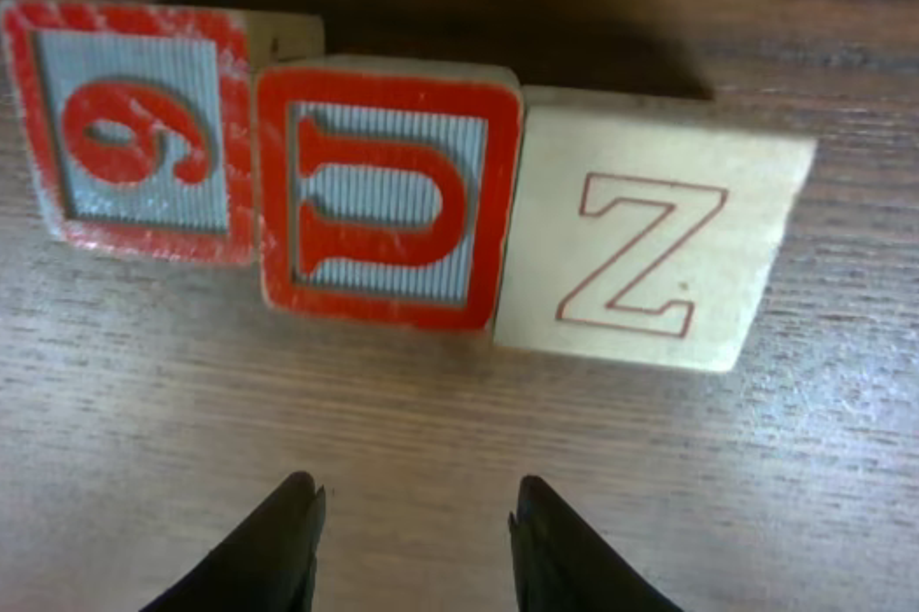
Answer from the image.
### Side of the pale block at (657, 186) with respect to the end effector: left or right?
right

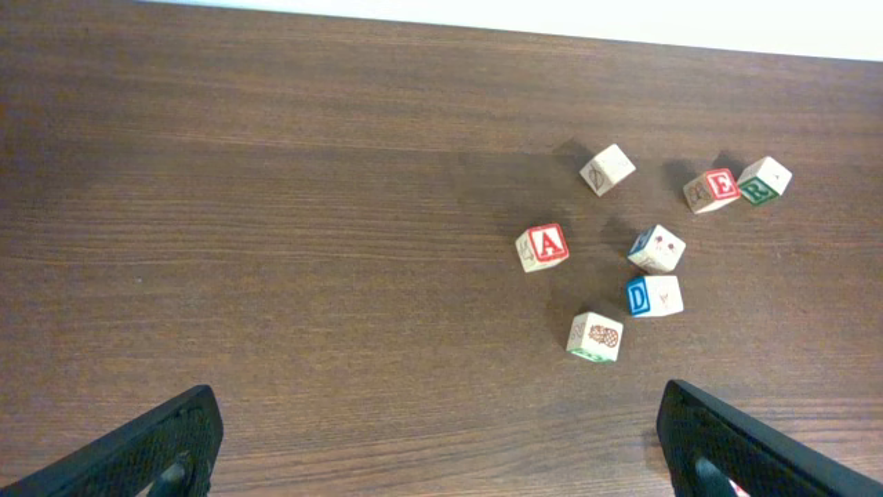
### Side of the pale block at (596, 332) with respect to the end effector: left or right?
right

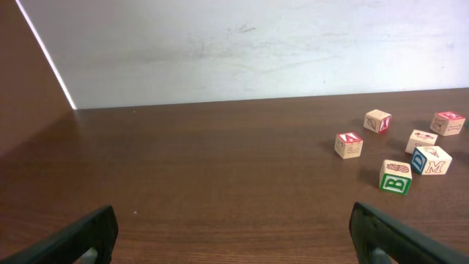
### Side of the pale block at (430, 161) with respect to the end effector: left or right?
right

